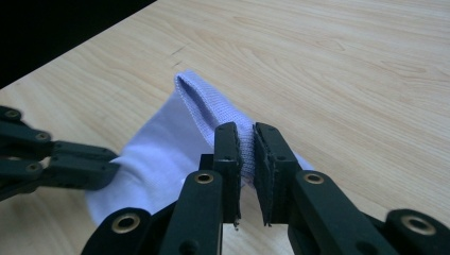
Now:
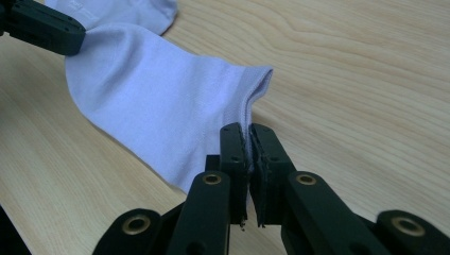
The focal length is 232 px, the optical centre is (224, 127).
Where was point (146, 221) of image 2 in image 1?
on the gripper
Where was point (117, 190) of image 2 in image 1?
out of view
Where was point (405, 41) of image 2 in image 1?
out of view
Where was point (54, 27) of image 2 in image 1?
moved
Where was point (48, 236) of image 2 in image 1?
out of view
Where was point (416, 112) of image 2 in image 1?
out of view
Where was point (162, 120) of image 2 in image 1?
out of view
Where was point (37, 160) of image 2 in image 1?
out of view
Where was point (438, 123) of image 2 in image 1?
out of view
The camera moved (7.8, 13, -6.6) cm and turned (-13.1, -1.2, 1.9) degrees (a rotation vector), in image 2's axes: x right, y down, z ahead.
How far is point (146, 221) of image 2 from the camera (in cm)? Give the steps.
Match in image 1: it moves with the camera, so can't triangulate
Depth ≈ 5.7 cm
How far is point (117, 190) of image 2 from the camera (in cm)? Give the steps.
Match in image 1: out of view, so can't triangulate
Depth ≈ 15.9 cm
